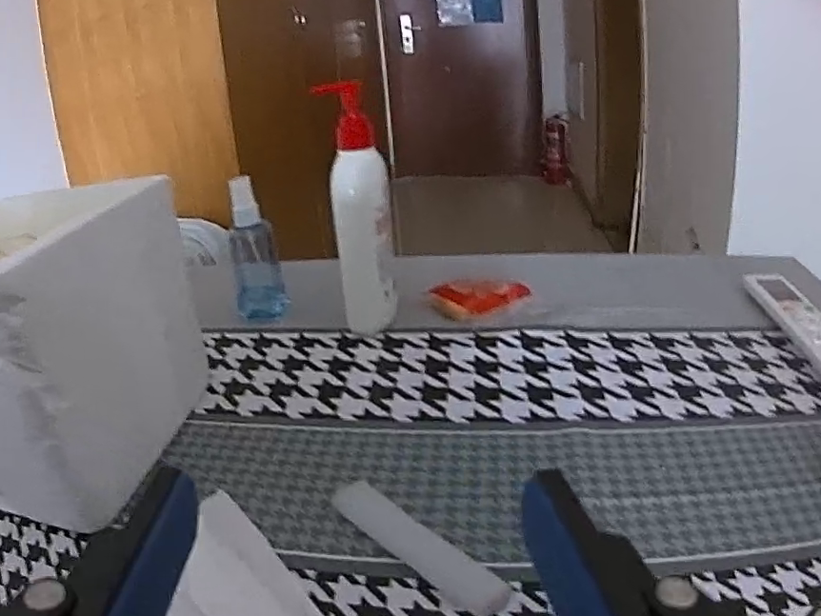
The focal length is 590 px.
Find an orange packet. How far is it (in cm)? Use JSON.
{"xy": [477, 297], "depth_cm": 46.7}
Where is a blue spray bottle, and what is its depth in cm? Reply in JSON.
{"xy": [255, 259], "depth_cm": 49.9}
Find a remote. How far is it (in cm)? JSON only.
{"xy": [810, 340], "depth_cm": 35.5}
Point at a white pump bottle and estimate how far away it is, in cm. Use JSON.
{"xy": [363, 240], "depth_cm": 44.0}
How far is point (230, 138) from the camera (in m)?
1.477
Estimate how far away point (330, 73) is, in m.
2.408
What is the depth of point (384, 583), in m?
0.258
